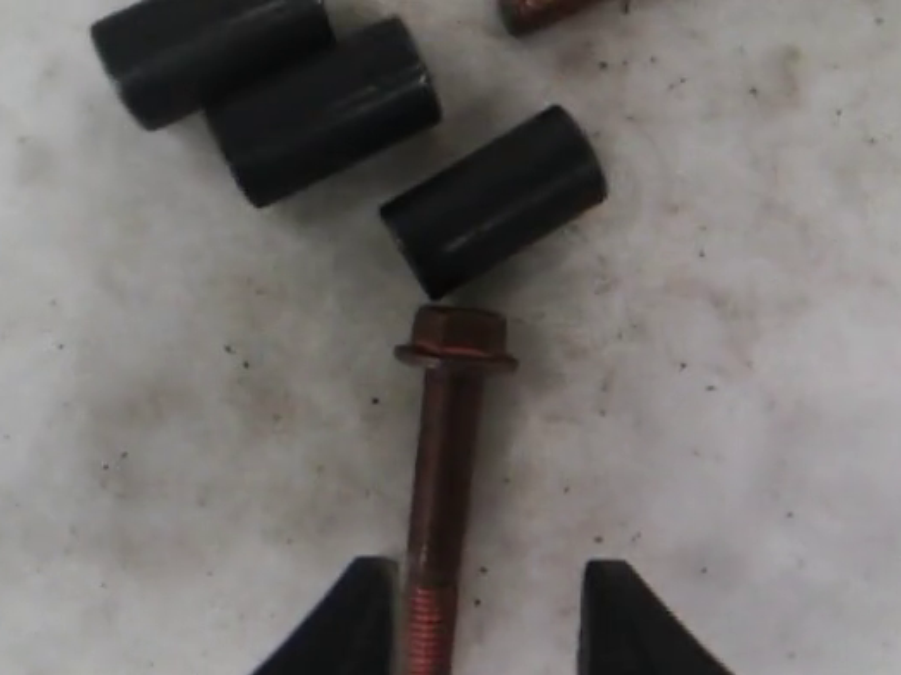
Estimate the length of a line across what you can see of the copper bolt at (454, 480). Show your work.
Actual size ≈ 6.2 cm
Edges: (452, 660), (456, 307)
Size in pixels = √((456 - 452)² + (660 - 307)²) = 353 px
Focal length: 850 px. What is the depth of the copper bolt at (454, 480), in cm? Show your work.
Distance = focal length × actual size / size in pixels = 850 × 6.2 / 353 = 14.9 cm
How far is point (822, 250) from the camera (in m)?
0.148
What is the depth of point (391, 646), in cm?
10.1
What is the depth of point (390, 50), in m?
0.127
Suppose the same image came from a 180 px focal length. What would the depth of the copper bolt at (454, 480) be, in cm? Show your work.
Distance = focal length × actual size / size in pixels = 180 × 6.2 / 353 = 3.2 cm
